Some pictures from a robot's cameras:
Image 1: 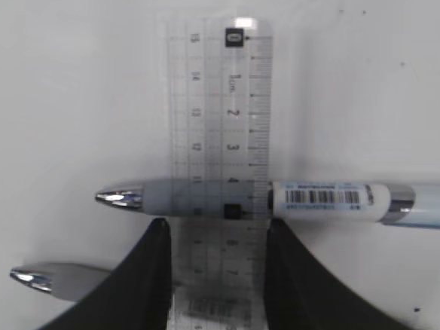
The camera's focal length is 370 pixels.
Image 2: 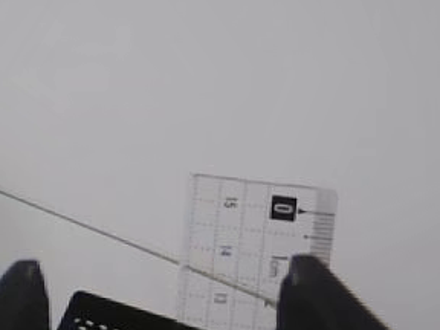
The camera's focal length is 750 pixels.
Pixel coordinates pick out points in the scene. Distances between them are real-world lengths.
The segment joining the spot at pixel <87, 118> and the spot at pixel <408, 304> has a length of 17.5cm.
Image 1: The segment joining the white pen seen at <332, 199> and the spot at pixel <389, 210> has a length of 1.7cm.
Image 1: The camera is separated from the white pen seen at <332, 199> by 11.0cm.
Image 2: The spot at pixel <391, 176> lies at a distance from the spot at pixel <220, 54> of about 12.4cm.
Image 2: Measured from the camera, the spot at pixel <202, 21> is 45.4cm away.
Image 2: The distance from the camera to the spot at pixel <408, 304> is 31.3cm.
